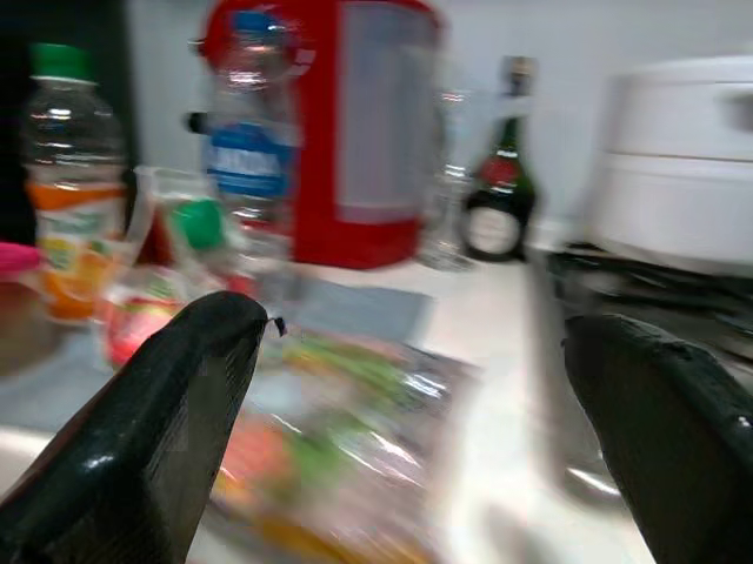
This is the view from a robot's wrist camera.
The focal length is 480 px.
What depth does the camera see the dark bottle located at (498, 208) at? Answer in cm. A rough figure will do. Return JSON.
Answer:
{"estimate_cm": 55}
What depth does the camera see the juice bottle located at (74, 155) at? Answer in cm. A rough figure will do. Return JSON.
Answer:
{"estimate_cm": 31}
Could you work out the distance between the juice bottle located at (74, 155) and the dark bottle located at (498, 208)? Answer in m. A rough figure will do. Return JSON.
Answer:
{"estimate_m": 0.42}
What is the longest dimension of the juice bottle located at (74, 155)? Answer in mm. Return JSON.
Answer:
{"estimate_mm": 183}
